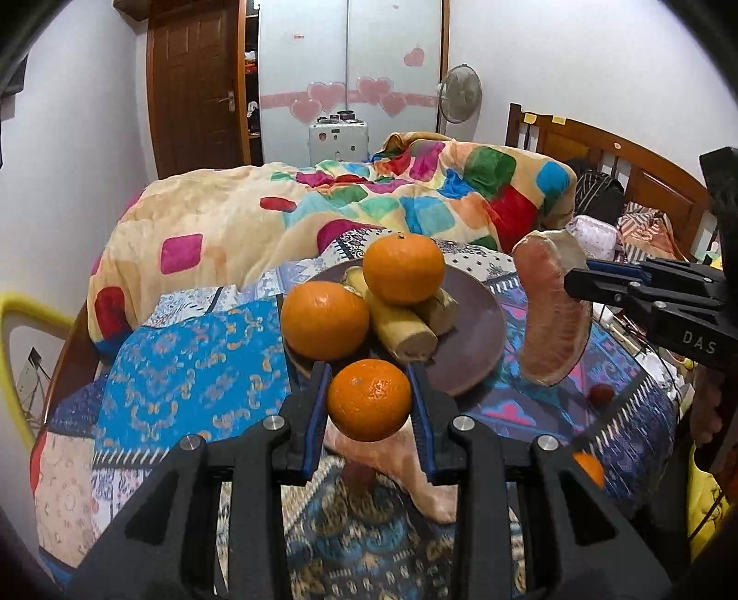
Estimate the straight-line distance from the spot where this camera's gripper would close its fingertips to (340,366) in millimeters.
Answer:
85

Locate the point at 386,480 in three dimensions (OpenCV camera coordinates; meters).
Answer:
(0.010, 0.111, 0.146)

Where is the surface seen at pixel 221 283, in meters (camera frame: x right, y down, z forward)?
(-0.244, -0.024, 0.419)

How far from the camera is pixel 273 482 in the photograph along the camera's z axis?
5.6 cm

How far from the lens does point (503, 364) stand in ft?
0.709

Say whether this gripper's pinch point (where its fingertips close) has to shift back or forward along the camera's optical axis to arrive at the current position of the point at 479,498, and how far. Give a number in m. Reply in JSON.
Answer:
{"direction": "back", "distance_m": 0.081}

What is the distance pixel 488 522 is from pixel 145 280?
0.605 metres

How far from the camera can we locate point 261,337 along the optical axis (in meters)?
0.245

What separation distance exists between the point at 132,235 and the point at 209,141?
208.6 cm

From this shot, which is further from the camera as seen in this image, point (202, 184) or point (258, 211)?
point (202, 184)

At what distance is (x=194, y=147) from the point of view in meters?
1.869

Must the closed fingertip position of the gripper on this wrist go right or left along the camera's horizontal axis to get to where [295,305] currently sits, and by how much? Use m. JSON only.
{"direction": "left", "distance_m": 0.051}

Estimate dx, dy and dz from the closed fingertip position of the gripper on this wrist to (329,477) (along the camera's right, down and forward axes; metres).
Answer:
(-0.025, 0.075, 0.017)

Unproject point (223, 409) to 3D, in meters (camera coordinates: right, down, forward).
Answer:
(-0.112, 0.085, 0.183)

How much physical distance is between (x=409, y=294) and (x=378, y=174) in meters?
0.899

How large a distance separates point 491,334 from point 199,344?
265 mm

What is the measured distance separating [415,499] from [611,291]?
0.158 metres

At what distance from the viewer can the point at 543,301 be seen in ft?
0.517

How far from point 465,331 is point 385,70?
2.148 meters

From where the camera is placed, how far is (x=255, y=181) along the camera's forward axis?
0.726 meters

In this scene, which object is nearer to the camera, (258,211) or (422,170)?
(258,211)

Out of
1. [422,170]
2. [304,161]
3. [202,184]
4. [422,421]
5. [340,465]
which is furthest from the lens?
[304,161]

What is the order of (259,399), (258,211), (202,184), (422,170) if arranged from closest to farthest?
(259,399) → (258,211) → (202,184) → (422,170)

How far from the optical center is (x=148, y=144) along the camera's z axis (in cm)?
165.1

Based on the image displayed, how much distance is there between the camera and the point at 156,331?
0.252 m

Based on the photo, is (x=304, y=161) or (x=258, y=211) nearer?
(x=258, y=211)

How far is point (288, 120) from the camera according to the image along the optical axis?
161.6cm
